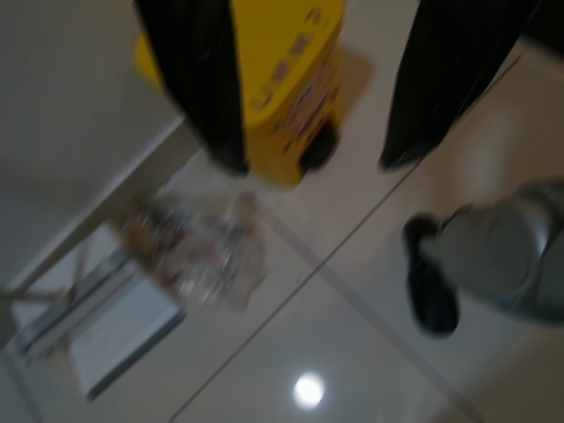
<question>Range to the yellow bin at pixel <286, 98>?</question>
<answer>43.7cm</answer>
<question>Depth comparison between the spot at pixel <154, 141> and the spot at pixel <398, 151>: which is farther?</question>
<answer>The spot at pixel <154, 141></answer>
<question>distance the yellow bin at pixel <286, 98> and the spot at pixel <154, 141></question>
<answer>34.0cm</answer>
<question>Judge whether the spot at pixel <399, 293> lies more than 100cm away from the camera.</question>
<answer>No</answer>
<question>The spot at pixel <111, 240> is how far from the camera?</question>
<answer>66.6cm</answer>
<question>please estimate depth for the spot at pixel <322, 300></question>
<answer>63.4cm</answer>
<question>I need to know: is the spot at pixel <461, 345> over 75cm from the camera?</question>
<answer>No</answer>
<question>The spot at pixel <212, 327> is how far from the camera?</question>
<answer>65.0cm</answer>
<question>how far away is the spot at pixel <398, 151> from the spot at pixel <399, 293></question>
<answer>57.1cm</answer>
